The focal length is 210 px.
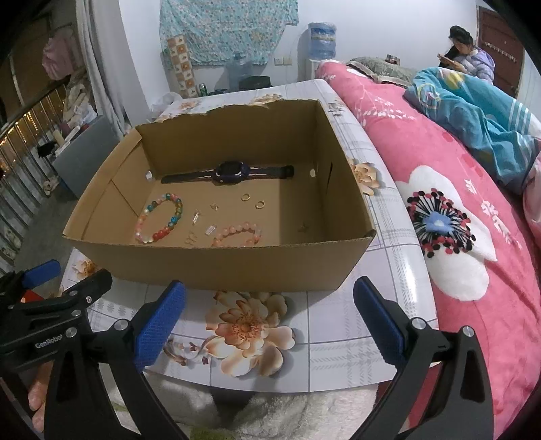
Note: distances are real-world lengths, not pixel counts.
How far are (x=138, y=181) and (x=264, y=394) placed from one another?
353 mm

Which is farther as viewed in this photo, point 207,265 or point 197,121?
point 197,121

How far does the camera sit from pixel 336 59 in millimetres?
1399

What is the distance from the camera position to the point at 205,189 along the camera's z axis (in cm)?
31.4

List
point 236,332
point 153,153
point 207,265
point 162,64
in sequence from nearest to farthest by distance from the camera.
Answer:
point 207,265
point 236,332
point 153,153
point 162,64

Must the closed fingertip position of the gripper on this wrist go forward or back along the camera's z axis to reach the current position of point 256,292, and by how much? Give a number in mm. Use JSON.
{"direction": "forward", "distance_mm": 86}

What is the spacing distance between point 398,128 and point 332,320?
38.8 centimetres

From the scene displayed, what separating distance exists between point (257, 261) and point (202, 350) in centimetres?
12.7

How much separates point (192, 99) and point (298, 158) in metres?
0.55

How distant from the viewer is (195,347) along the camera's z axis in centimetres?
18.2

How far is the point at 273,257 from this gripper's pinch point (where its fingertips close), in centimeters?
1.6

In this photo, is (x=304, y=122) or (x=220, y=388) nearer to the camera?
(x=220, y=388)

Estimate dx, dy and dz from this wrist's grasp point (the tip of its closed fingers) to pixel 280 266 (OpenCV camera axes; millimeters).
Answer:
(8, -5, 22)

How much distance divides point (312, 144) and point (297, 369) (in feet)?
0.99

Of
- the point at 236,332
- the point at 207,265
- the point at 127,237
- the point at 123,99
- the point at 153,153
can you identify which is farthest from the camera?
the point at 123,99

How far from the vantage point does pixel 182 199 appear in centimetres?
30.7

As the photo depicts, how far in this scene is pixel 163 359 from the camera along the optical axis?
17.2 cm

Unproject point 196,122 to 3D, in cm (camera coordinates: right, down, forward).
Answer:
(-11.2, -15.9, 28.4)

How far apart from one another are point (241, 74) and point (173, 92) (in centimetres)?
65.1

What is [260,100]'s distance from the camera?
52.9 cm

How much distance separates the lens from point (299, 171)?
0.32m

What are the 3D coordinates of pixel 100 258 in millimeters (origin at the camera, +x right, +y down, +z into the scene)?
(-181, 37, 169)

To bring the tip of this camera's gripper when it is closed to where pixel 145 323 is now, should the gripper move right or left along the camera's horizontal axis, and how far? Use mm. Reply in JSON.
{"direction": "left", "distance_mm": 50}

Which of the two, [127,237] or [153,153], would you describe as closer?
[127,237]

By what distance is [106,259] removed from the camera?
17.0cm

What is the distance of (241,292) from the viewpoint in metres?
0.22

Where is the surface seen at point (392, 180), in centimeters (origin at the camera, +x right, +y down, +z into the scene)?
(19.3, -6.7, 27.8)
